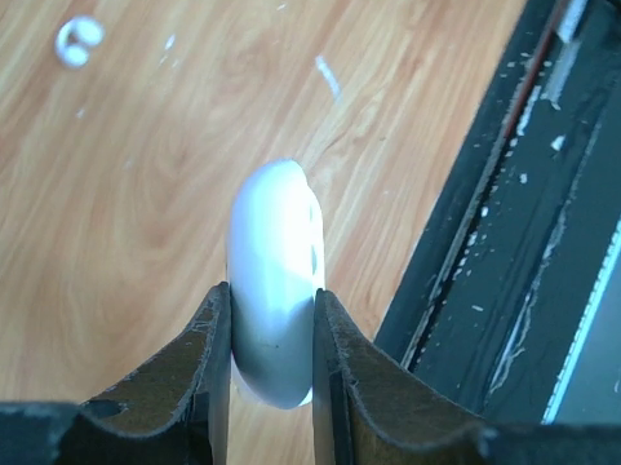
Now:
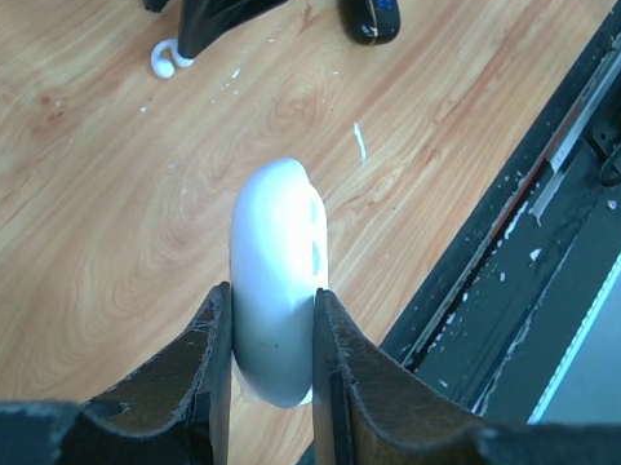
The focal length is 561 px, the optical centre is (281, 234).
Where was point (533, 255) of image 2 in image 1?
[556, 144]
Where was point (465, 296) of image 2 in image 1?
[484, 210]
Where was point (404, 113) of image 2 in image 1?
[372, 28]
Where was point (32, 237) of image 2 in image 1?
[7, 277]
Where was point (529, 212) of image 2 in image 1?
[543, 97]
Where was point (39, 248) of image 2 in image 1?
[16, 286]
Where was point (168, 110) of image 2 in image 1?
[107, 106]
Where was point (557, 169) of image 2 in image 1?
[568, 39]
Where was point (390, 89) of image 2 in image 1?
[350, 6]
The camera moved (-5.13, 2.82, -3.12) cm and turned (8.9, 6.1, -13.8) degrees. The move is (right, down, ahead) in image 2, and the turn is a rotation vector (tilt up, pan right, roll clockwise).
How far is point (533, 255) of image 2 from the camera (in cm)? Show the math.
Same point in image 1: (556, 144)
Lens distortion: small
Corrected for the turn = (556, 144) rotated by (-8.9, -6.1, 13.8) degrees = (487, 291)
Shift in x = 487 - 533 = -46 px
Pixels from centre = 487 - 281 = 206 px
Depth = (focal length · move right - pixels from centre · move ahead) / shift = (561 · (-5.13) - 206 · (-3.12)) / (-46) = (-2877.93 - (-642.72)) / (-46) = -2235.21 / (-46) = 48.6 cm
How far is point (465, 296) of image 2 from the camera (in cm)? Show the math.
Same point in image 1: (484, 210)
Lens distortion: small
Corrected for the turn = (484, 210) rotated by (-8.9, -6.1, 13.8) degrees = (411, 337)
Shift in x = 411 - 465 = -54 px
Pixels from centre = 411 - 281 = 130 px
Depth = (focal length · move right - pixels from centre · move ahead) / shift = (561 · (-5.13) - 130 · (-3.12)) / (-54) = (-2877.93 - (-405.6)) / (-54) = -2472.33 / (-54) = 45.8 cm
